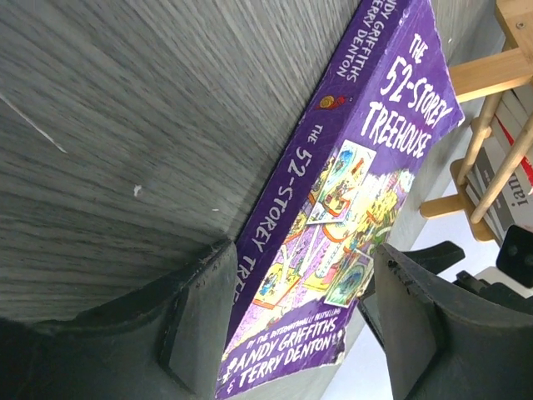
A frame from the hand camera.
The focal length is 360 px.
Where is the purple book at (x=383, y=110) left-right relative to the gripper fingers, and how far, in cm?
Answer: 3.5 cm to the right
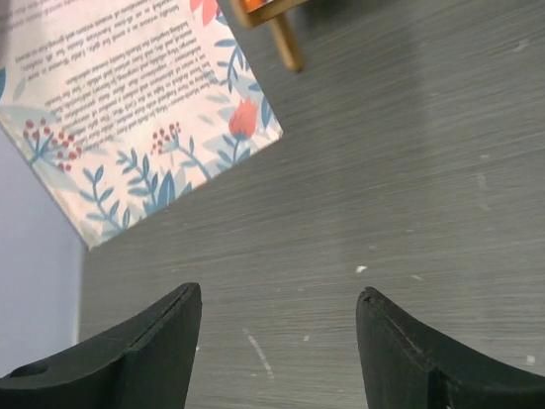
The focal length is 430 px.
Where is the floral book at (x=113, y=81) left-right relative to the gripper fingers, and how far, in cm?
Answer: 8.7 cm to the left
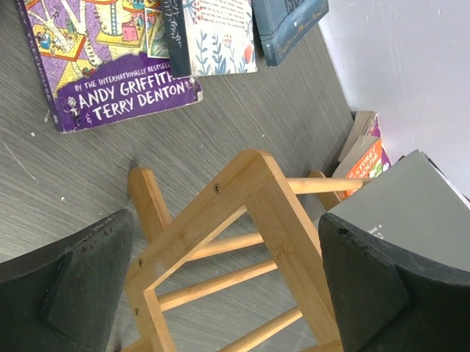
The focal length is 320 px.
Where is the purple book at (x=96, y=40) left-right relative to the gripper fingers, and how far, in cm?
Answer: 9.7 cm to the left
